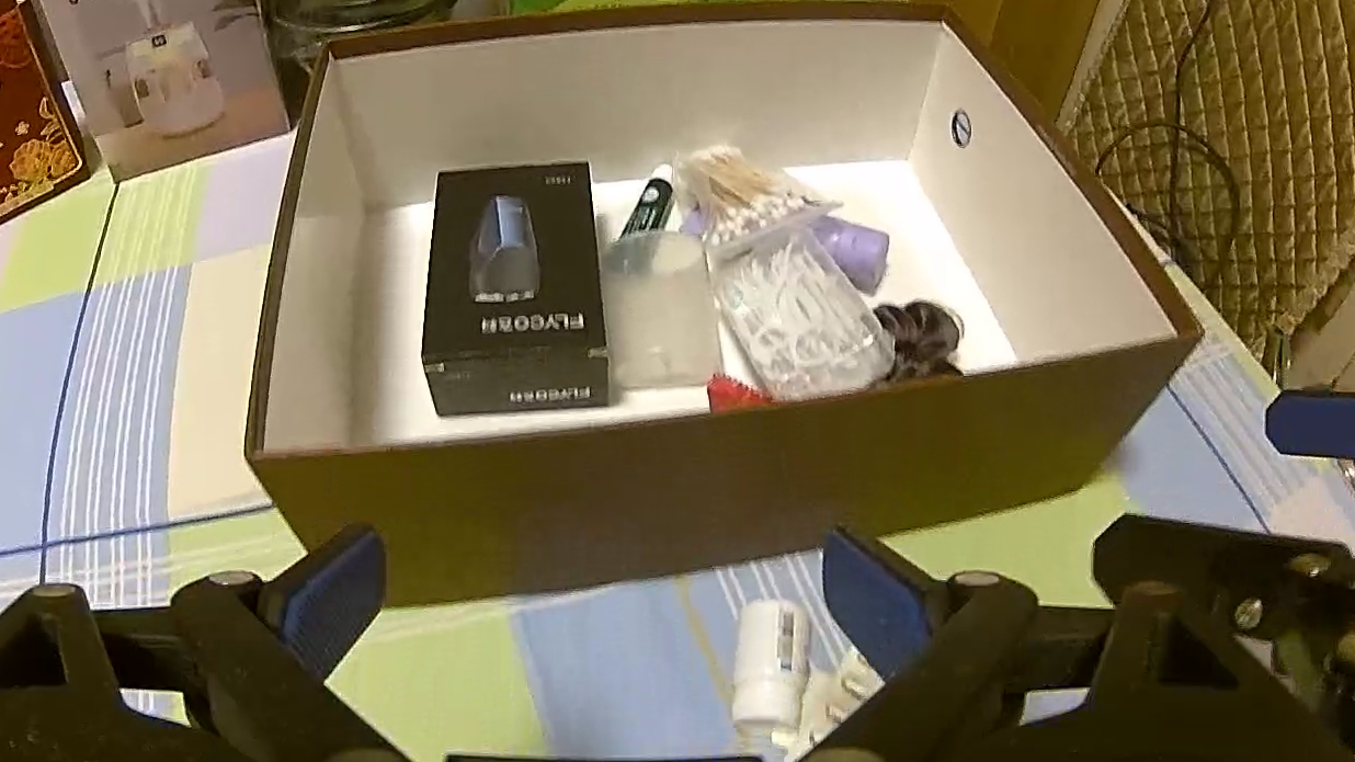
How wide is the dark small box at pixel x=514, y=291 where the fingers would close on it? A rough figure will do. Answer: I'd estimate 0.08 metres.
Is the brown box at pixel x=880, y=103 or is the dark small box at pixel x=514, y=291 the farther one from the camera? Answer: The brown box, by depth.
